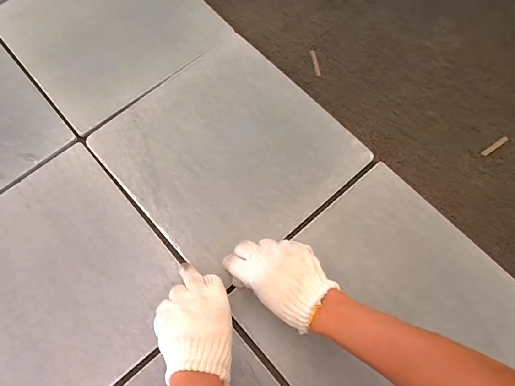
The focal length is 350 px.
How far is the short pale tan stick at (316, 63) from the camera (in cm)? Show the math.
Endpoints: (312, 50), (318, 77)
Physical size ≈ 4.5 cm
Size in pixels = √((318 − 312)² + (77 − 50)²) = 28 px
Depth = focal length × physical size / size in pixels = 350 × 4.5 / 28 = 56.2 cm
